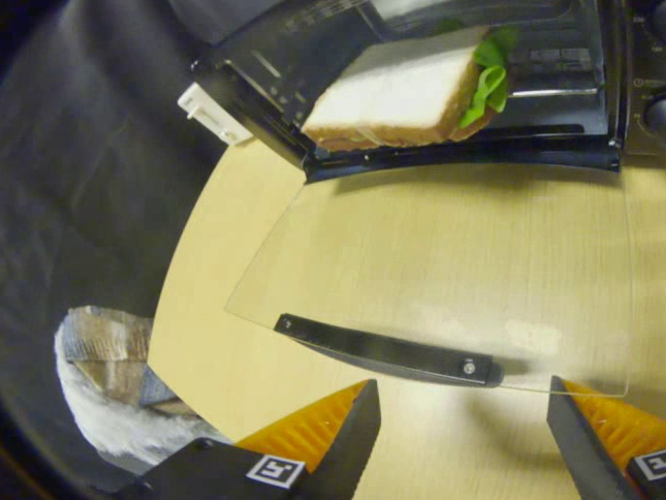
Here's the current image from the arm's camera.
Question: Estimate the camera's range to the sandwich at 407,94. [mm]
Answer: 168 mm

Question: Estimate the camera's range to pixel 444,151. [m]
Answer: 0.233 m

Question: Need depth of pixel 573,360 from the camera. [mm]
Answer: 154 mm

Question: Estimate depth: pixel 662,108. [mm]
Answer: 96 mm

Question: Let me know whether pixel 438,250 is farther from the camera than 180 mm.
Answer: yes

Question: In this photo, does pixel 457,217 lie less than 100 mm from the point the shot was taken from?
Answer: no

